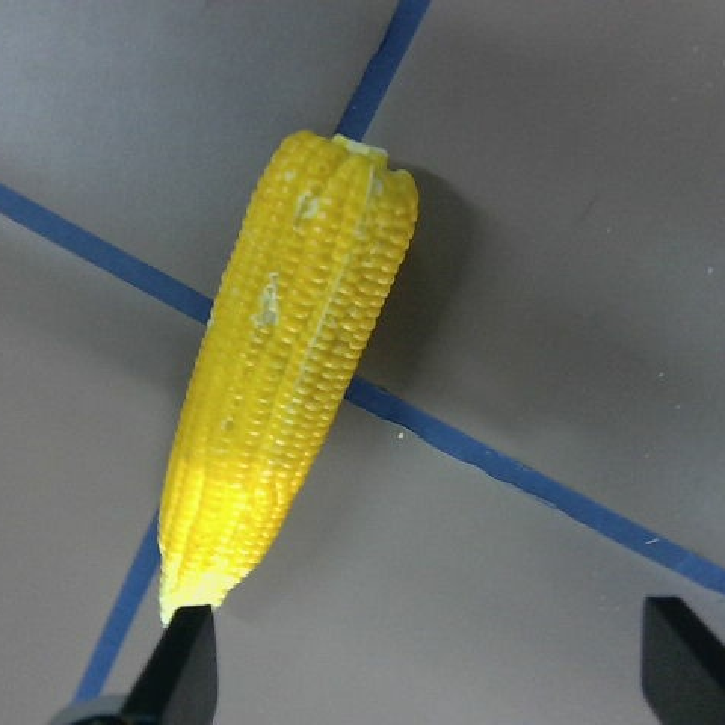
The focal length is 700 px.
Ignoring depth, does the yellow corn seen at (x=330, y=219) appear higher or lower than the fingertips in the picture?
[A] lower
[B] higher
B
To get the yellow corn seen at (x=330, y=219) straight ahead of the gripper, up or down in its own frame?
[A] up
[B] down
A
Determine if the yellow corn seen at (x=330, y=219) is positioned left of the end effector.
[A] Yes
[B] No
A
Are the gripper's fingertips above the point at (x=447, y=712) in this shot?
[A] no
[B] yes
B
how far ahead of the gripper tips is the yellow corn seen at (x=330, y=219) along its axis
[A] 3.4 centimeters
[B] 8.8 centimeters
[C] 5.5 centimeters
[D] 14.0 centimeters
C
